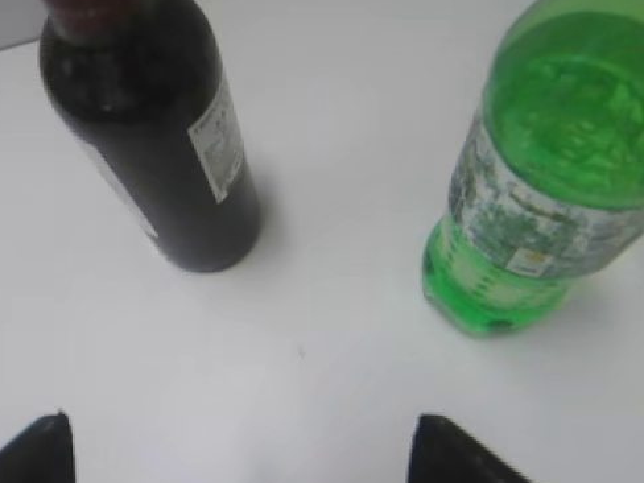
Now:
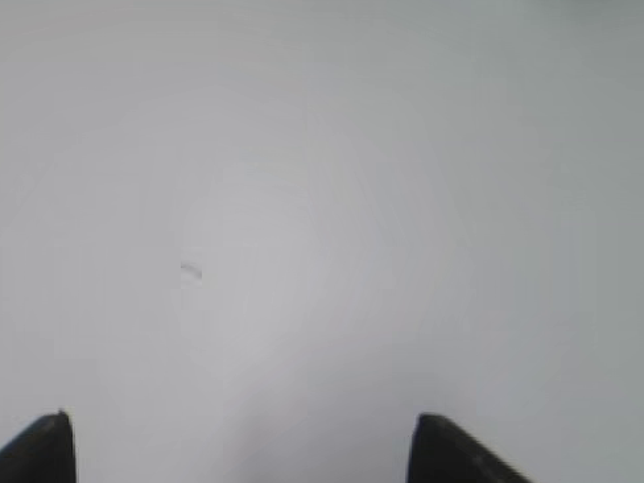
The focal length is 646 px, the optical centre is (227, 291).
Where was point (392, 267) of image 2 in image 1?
out of view
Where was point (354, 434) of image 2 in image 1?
out of view
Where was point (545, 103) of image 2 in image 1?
out of view
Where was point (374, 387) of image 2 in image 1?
out of view
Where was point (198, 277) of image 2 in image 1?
out of view
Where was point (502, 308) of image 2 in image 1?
out of view
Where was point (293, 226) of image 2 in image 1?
out of view
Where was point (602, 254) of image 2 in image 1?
out of view
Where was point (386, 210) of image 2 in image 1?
out of view
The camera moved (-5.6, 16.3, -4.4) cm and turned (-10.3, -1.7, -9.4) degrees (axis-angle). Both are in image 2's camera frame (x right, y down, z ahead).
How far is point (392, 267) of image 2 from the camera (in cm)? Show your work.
Match in image 1: out of view, so can't triangulate
Depth by eye ≈ 33.0 cm
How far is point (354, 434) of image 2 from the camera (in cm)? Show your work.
Match in image 1: out of view, so can't triangulate
Depth by eye ≈ 31.8 cm
